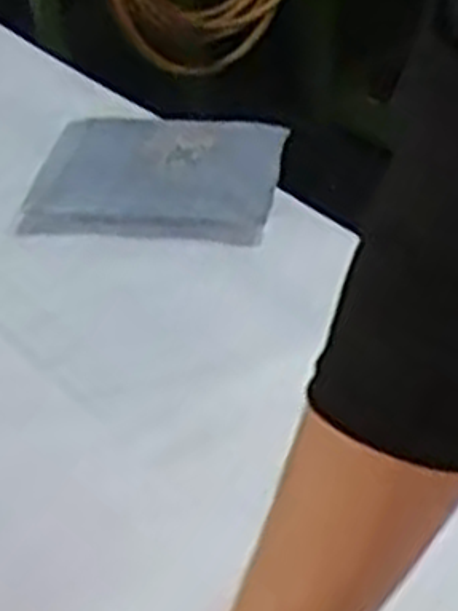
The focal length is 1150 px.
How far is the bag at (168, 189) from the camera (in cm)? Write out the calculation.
Opposite edges: (37, 174), (277, 186)
Real size ≈ 16.5 cm
Size in the image = √((277 - 37)² + (186 - 174)²) = 240 px
Depth = focal length · real size / size in the image = 1150 · 16.5 / 240 = 79.1 cm
